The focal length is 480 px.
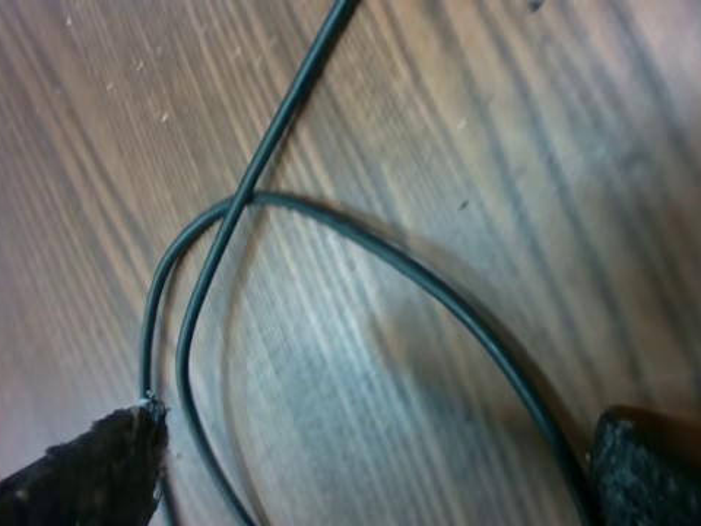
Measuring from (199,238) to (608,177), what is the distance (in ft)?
0.399

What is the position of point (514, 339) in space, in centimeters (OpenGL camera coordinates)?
(3.6, -1.7, -10.2)

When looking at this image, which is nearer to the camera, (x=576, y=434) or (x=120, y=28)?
(x=576, y=434)

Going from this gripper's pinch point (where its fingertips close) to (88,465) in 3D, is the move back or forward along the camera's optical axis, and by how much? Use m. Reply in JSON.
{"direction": "back", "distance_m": 0.023}

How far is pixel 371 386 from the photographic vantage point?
4.91 inches

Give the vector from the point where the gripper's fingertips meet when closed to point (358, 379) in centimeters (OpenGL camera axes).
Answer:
(-0.4, 0.3, -3.2)

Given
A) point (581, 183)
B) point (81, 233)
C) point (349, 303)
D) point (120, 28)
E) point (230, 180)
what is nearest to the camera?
point (581, 183)

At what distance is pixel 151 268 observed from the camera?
0.174 metres

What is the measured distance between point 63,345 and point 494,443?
19.0cm

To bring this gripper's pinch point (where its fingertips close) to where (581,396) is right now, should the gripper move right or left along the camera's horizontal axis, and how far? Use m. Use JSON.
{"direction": "right", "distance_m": 0.042}

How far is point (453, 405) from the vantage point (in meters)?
0.112

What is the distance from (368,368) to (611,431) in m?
0.060

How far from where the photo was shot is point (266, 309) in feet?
0.472

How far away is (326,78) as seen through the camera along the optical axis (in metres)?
0.124

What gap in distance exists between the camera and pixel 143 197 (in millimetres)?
172

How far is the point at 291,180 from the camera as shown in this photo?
13.4 cm

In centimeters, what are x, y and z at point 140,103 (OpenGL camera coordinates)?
(-7.2, 5.5, -16.8)

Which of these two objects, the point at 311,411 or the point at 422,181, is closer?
the point at 422,181

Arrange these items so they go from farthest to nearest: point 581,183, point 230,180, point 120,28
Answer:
1. point 120,28
2. point 230,180
3. point 581,183

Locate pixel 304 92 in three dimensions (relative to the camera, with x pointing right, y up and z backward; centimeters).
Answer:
(-1.2, 4.6, -12.8)

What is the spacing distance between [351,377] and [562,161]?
0.076 meters

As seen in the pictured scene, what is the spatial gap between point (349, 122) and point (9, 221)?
0.193m

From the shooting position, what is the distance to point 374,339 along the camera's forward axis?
4.85 inches

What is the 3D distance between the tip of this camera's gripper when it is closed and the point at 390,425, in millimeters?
29

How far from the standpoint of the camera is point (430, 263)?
0.368 feet

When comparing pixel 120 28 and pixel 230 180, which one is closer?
pixel 230 180

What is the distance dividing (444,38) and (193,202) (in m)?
0.095
